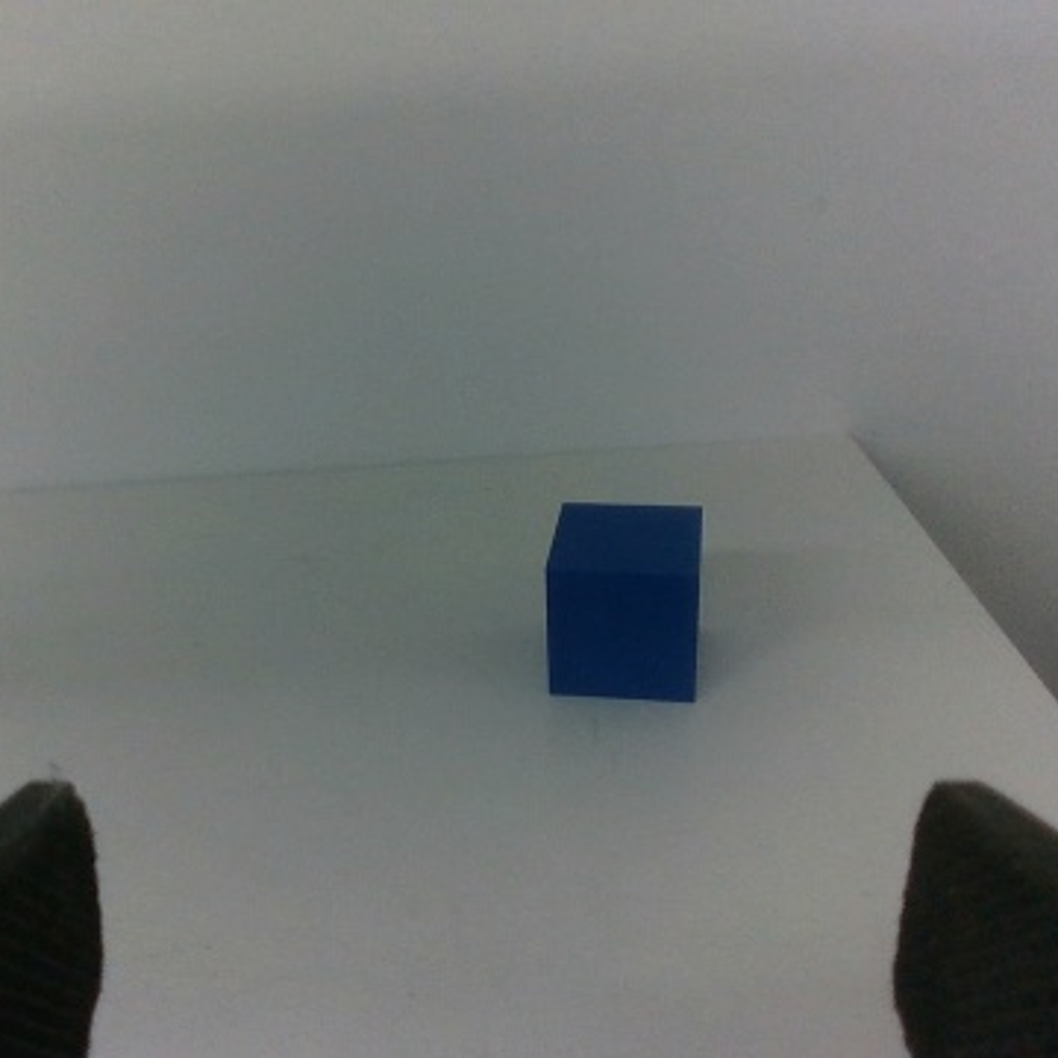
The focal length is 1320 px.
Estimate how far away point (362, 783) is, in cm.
42.9
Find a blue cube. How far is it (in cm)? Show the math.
Position in the image: (627, 601)
Edge pixels: (619, 696), (625, 506)
Size in the image = √((625 - 619)² + (696 - 506)²) = 190 px
True size ≈ 6.8 cm
Distance from the camera = focal length · true size / size in the image = 1320 · 6.8 / 190 = 47.2 cm
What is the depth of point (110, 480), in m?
0.658
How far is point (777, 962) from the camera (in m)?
0.346
